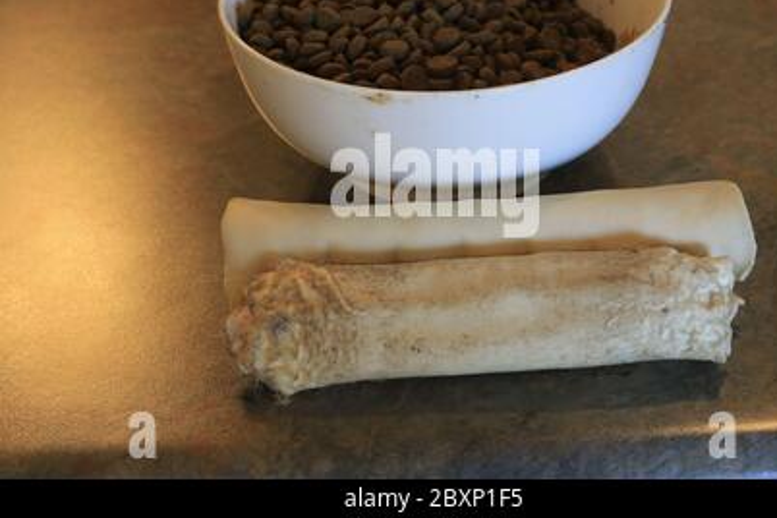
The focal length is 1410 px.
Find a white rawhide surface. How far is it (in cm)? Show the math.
Pixel: (484, 236)
Edges: (225, 244), (747, 217)
Size in the image = sqrt((747 - 225)**2 + (244 - 217)**2) = 523 px
Actual size ~ 18.0 cm
Depth = focal length * actual size / size in the image = 1410 * 18.0 / 523 = 48.5 cm
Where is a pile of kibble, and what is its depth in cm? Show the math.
Pixel: (420, 16)
Edges: (242, 8), (613, 35)
Size in the image = sqrt((613 - 242)**2 + (35 - 8)**2) = 372 px
Actual size ~ 14.4 cm
Depth = focal length * actual size / size in the image = 1410 * 14.4 / 372 = 54.6 cm
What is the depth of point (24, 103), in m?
0.628
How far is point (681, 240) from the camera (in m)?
0.483
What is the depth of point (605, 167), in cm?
56.3
